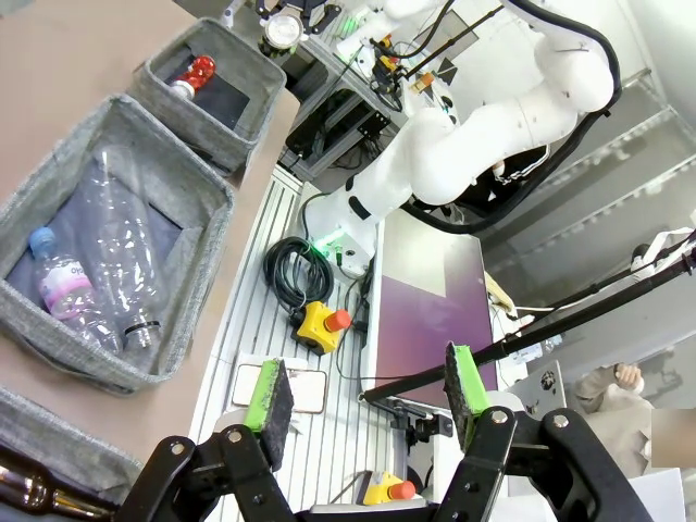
Prompt: Tell me: the spot at pixel (630,102) or the spot at pixel (471,488), which is nearer the camera?
Response: The spot at pixel (471,488), I think.

Prompt: What's the depth to the spot at pixel (667,108)?
Response: Roughly 2258 mm.

Prompt: Need the closer of the spot at pixel (25,253) and the spot at pixel (248,90) to the camera.
Response: The closer one is the spot at pixel (25,253).

Prompt: Any idea how far the spot at pixel (248,90) is from the spot at pixel (630,102)?
Response: Roughly 3325 mm.

Prompt: Please determine how far apart the spot at pixel (667,108) and the spot at pixel (77,405) are.
Response: ~3743 mm

Prompt: Using depth, how far is the spot at pixel (25,253) from the spot at pixel (471,488)?
Response: Around 459 mm, point to point.

